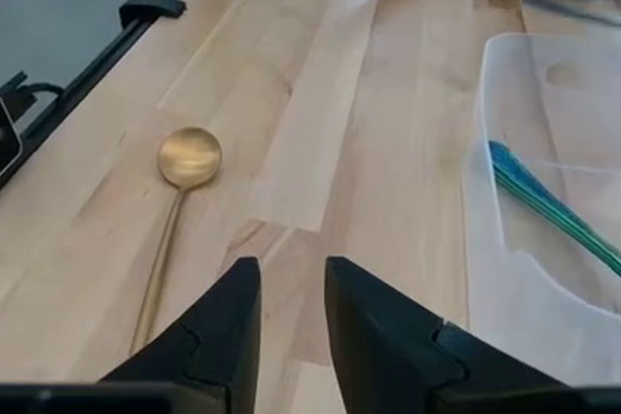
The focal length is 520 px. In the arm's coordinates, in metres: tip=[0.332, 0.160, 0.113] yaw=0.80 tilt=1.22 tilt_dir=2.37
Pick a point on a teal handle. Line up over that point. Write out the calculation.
Teal handle: pixel (605, 258)
Spot straight below the gripper: below the picture
Gap right in the picture ≈ 0.166 m
Gap up in the picture ≈ 0.102 m
Picture right, in the arm's axes = (cos(yaw), sin(yaw)) = (cos(0.80), sin(0.80)) = (0.697, 0.717)
Picture up, in the arm's axes = (-sin(yaw), cos(yaw)) = (-0.717, 0.697)
Move = gap right × picture right + gap up × picture up = 0.166 × (0.697, 0.717) + 0.102 × (-0.717, 0.697) = (0.043, 0.190) m
Goal = tip + move = (0.332, 0.160) + (0.043, 0.190) = (0.375, 0.350) m
Distance to move = √(0.043² + 0.190²) = 0.195 m
Lined up before the move (within 0.02 m)? 0.195 ≥ 0.02, so no
